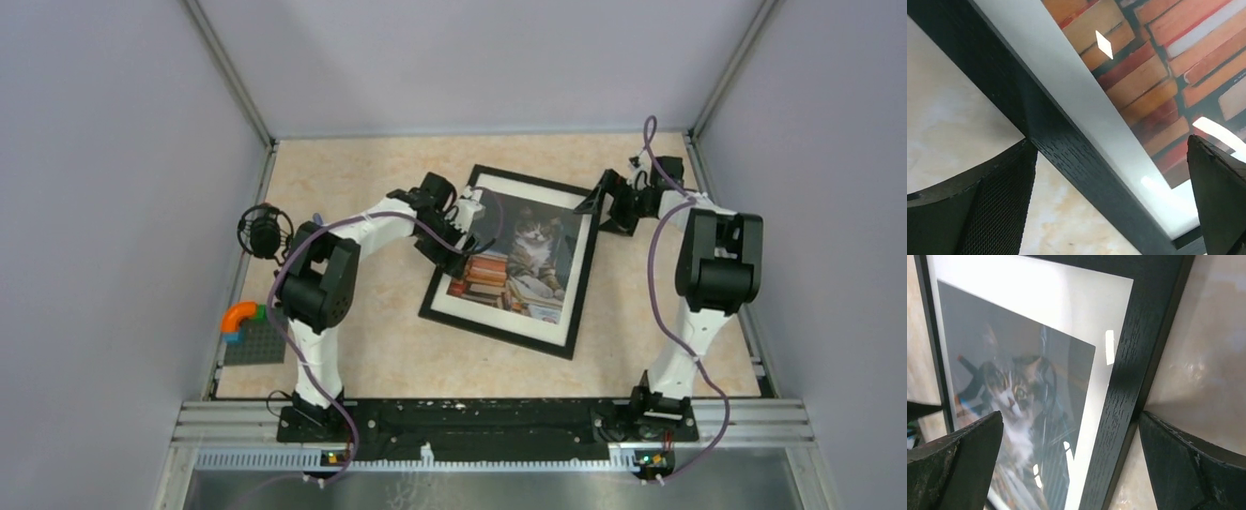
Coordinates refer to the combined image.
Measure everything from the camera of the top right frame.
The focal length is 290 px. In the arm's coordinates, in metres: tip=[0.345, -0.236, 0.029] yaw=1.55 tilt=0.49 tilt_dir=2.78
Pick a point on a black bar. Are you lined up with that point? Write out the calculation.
Black bar: pixel (1079, 146)
Where the gripper would land: (1110, 134)
Gap right in the picture: about -0.018 m
Gap up in the picture: about -0.005 m
Picture right, in the arm's axes = (cos(yaw), sin(yaw)) = (cos(1.55), sin(1.55)) = (0.021, 1.000)
Picture up, in the arm's axes = (-sin(yaw), cos(yaw)) = (-1.000, 0.021)
Move = gap right * picture right + gap up * picture up = -0.018 * (0.021, 1.000) + (-0.005) * (-1.000, 0.021) = (0.005, -0.018) m
New position = tip + move = (0.345, -0.236) + (0.005, -0.018) = (0.350, -0.254) m
Length of the move = sqrt(0.005^2 + (-0.018)^2) = 0.019 m
Lined up (within 0.02 m)? 0.019 < 0.02, so yes
